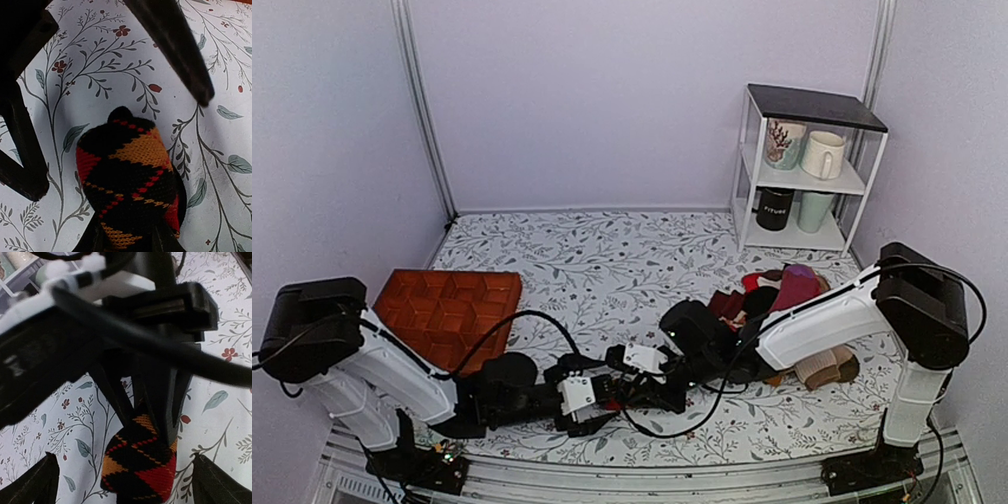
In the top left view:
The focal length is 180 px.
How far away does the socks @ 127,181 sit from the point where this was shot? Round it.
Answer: Around 3 in.
